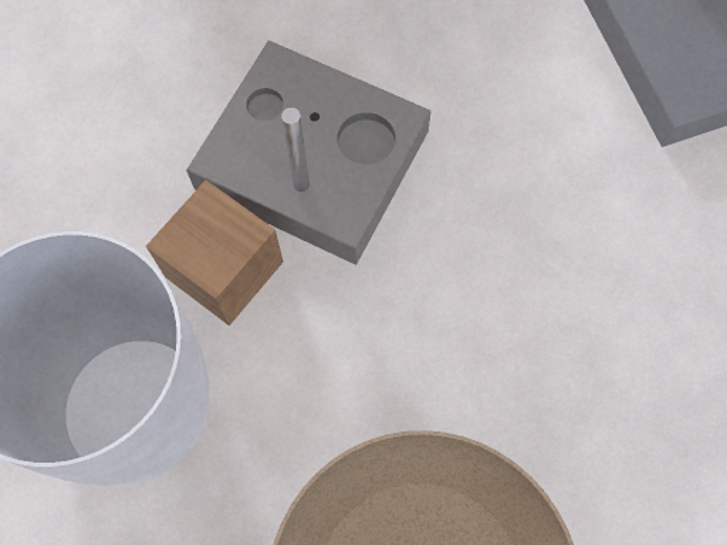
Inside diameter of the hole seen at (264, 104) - 1.6 centimeters
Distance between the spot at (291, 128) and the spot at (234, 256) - 5.5 centimeters
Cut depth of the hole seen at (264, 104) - 0.5 centimeters
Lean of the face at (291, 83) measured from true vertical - 90°
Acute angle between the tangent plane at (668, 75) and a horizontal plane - 0°
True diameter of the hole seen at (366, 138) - 2.5 centimeters
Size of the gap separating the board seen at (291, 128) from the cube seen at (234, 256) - 0.6 centimeters
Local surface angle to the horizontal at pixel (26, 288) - 89°
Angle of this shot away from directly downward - 20°
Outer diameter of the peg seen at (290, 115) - 0.7 centimeters
